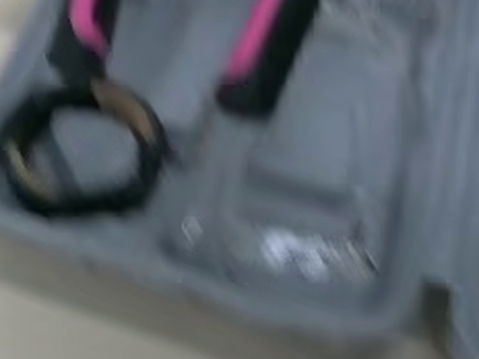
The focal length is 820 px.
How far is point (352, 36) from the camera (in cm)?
25.7
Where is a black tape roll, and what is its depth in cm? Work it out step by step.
Position in the image: (106, 98)
Endpoints: (5, 166), (163, 136)
Size in pixels = √((163 - 5)² + (166 - 136)²) = 161 px
Real size ≈ 4.5 cm
Distance from the camera = focal length · real size / size in pixels = 820 · 4.5 / 161 = 22.9 cm
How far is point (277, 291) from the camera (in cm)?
21.0
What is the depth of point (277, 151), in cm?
23.5
